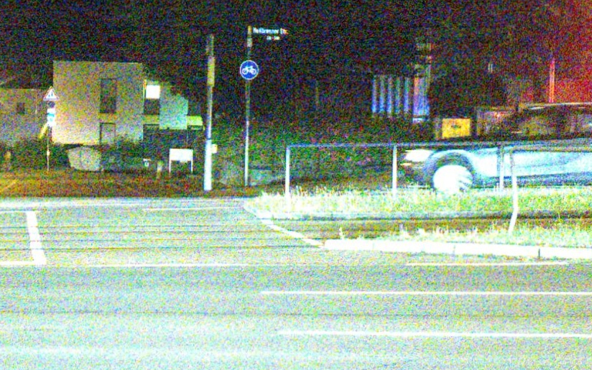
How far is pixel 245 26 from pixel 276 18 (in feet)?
2.53

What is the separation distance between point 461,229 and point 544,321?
11.8 m

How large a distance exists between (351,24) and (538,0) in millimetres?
6708

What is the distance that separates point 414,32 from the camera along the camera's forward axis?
58768mm

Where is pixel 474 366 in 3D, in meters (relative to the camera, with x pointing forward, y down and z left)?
(15.44, 1.12, -1.11)

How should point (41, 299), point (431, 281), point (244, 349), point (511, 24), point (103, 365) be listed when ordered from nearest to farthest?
point (103, 365) → point (244, 349) → point (41, 299) → point (431, 281) → point (511, 24)

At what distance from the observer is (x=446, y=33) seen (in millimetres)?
63492

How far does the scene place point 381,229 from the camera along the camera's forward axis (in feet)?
99.8

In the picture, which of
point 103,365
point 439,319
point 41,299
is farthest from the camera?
point 41,299

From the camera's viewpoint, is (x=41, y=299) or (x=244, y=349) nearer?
(x=244, y=349)

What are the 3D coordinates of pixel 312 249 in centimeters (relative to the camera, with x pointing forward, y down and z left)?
(2631, 69, -17)

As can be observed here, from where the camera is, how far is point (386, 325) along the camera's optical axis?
707 inches

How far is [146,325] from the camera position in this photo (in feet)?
57.5

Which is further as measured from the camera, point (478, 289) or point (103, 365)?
point (478, 289)

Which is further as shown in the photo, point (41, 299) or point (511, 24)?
point (511, 24)

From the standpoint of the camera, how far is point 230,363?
15376 millimetres

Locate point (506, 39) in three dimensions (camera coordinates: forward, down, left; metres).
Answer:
(51.82, -3.04, -4.41)

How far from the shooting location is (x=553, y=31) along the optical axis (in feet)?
170

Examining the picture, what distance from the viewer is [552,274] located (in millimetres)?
22240

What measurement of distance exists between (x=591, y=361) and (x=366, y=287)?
17.8ft

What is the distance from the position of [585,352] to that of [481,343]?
2.50 feet

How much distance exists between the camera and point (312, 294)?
20309mm

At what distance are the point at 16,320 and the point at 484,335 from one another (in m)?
3.43
